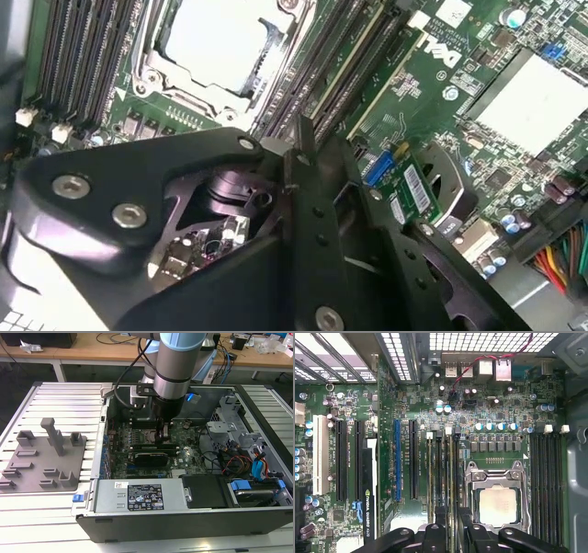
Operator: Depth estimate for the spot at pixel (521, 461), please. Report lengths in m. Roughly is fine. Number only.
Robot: 0.22
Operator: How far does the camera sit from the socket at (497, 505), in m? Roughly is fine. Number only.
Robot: 0.21
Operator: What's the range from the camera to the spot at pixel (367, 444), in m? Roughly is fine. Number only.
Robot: 0.15
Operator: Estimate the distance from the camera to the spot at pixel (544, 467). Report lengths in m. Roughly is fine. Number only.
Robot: 0.22
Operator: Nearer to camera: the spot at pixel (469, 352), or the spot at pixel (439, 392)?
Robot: spot at pixel (469, 352)
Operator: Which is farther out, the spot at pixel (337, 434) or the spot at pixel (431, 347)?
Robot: spot at pixel (337, 434)
